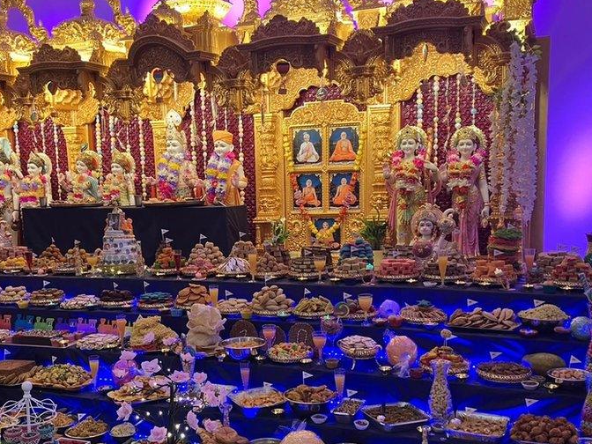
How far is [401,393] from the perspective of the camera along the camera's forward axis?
378cm

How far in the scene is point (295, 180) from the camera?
8.24m

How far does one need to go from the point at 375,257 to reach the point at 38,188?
497 centimetres

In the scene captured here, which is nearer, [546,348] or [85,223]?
[546,348]

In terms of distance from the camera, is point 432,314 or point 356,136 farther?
point 356,136

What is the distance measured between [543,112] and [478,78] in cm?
110

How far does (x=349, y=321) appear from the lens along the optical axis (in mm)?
4282

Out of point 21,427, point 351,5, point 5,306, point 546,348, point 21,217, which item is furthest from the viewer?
point 21,217

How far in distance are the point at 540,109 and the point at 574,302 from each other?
3505 mm

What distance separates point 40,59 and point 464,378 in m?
5.70

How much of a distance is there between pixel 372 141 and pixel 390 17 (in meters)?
2.40

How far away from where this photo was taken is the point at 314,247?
5787 millimetres

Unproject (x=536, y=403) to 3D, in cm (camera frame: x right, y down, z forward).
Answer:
(130, 99, 347)

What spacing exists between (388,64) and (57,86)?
3.79 meters

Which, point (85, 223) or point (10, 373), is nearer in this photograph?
point (10, 373)

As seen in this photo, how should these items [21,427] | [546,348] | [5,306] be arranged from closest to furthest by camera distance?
[21,427] < [546,348] < [5,306]

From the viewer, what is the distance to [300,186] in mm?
8249

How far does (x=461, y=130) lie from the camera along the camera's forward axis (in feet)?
20.2

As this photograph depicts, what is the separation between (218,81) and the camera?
20.4 ft

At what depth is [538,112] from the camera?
22.9 ft

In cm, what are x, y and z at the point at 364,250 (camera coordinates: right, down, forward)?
(55, 23, 505)

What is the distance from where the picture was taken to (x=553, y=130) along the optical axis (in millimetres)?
7636

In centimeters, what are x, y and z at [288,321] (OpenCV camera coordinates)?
(-6, 70, 442)
